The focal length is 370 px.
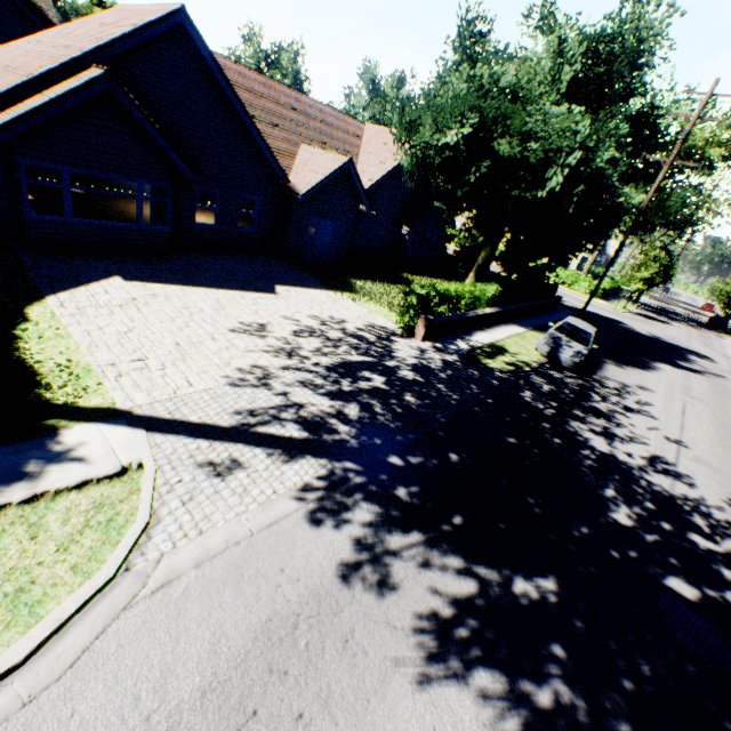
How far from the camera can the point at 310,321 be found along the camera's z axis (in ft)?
41.3

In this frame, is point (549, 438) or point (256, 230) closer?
point (549, 438)

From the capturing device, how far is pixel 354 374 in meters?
10.1

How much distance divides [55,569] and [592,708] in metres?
6.55

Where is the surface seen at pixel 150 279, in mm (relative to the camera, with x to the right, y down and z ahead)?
(-7041, -2820, 11953)

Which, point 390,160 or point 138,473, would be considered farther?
point 390,160

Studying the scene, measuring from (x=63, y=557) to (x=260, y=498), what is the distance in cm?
240

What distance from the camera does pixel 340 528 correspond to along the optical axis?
18.7ft

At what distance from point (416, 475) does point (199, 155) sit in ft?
48.7

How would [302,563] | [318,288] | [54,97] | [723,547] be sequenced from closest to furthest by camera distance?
[302,563] → [723,547] → [54,97] → [318,288]

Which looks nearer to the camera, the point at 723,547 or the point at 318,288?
the point at 723,547

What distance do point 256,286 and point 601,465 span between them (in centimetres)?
1272

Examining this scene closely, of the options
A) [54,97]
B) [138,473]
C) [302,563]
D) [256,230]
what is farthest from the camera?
[256,230]

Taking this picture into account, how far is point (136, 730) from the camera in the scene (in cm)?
327

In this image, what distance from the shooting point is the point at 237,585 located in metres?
4.56

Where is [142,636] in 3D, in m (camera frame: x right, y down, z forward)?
(-2.36, 2.86, 3.86)

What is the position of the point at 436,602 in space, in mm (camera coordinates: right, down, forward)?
(993, 3295, 5082)

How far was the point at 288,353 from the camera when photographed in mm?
10172

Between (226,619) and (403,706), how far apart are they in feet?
7.12

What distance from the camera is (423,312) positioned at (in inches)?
545

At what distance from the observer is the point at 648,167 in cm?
2023

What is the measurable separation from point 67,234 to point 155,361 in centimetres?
745

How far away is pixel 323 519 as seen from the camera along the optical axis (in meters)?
5.75
